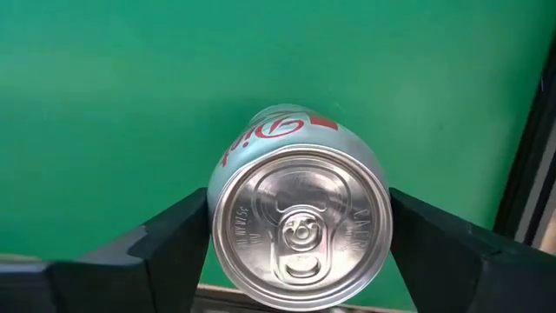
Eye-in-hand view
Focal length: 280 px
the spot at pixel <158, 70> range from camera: 20.2 cm
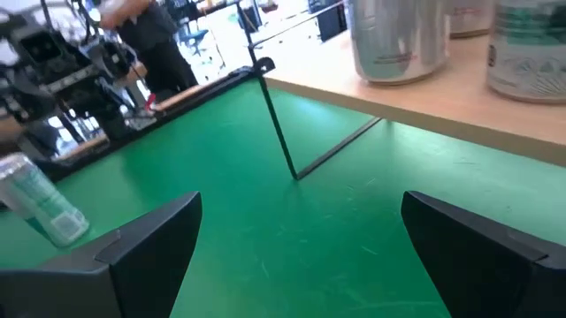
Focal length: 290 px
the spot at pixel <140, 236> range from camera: 7.0 cm
